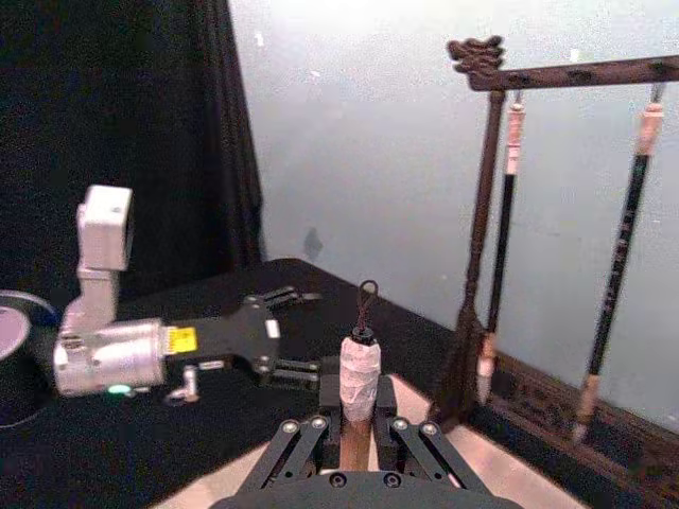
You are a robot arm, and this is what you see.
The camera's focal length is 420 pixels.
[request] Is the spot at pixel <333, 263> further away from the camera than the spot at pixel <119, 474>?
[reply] Yes
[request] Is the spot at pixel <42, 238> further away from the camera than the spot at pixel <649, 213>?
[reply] Yes
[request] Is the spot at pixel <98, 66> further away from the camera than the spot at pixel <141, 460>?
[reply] Yes
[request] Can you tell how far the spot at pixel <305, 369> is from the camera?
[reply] 14.0 inches
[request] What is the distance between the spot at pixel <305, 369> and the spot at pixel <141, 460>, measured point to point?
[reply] 8.3 inches
